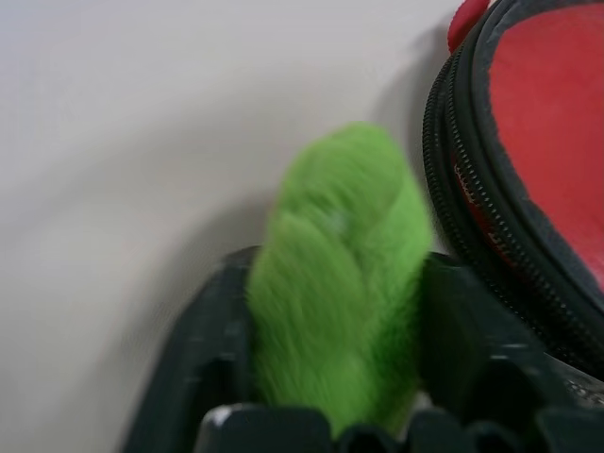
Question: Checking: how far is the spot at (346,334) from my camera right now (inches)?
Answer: 2.6

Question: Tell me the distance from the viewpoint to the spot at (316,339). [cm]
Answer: 6.6

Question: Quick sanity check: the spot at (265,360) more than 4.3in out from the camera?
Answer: no

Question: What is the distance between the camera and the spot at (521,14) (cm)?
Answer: 13.6

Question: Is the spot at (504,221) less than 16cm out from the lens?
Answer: yes

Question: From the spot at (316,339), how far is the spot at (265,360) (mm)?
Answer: 10

